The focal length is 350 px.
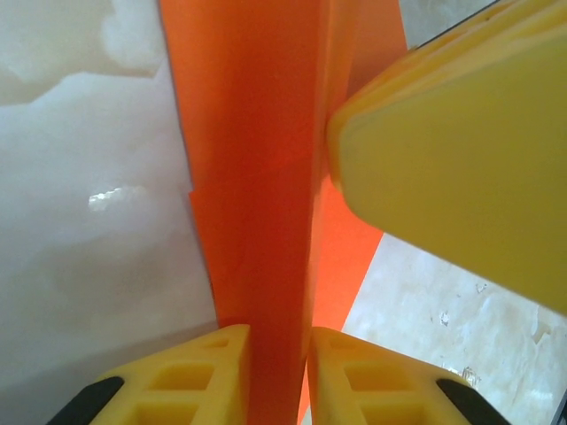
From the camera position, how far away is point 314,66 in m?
0.084

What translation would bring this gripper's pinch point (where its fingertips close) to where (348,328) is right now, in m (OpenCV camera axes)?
(0.024, 0.006, 0.029)

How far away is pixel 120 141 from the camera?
7.8 cm

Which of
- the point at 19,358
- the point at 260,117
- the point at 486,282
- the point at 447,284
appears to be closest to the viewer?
the point at 19,358

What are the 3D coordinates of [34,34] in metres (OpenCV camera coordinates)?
(-0.048, -0.036, 0.068)

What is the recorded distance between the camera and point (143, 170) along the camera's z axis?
0.265 feet

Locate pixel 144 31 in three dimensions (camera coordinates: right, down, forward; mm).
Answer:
(-31, -43, 81)

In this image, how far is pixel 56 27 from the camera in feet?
0.231

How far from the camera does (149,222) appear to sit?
0.081 m

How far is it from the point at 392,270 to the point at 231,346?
82mm

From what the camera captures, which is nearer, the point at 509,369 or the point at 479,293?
the point at 479,293

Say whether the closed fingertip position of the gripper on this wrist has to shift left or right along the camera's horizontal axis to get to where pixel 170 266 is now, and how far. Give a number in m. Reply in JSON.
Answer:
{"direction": "left", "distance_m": 0.027}

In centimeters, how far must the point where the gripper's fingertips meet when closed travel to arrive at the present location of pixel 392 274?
6.3

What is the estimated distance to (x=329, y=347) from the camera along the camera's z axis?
0.077 metres

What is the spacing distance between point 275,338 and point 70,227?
5.4 cm

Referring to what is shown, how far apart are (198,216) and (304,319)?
0.037 m

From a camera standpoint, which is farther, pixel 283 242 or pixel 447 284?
pixel 447 284

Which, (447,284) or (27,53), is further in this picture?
(447,284)

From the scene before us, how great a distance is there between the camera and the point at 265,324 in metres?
0.090

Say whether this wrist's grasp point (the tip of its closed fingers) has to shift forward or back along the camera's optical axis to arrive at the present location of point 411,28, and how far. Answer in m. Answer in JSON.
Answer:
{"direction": "forward", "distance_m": 0.053}

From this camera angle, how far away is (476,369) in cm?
17.9

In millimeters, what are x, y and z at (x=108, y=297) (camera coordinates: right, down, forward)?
(-37, 18, 76)

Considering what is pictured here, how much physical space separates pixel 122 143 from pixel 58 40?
23 millimetres

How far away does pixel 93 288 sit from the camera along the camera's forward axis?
74 mm

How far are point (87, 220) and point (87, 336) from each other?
0.025 meters

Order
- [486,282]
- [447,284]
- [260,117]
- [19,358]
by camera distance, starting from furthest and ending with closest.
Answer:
[486,282], [447,284], [260,117], [19,358]

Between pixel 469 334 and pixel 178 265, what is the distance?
15.7cm
